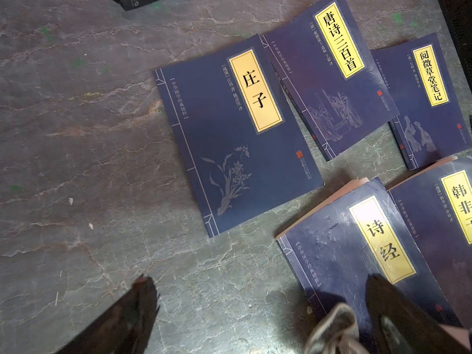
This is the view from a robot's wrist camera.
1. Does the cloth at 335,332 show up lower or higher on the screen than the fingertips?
lower
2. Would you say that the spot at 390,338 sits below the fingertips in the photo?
yes
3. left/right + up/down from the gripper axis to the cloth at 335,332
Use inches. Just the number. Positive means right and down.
[+2.9, +5.8]
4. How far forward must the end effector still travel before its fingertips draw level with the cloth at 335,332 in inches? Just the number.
2.2
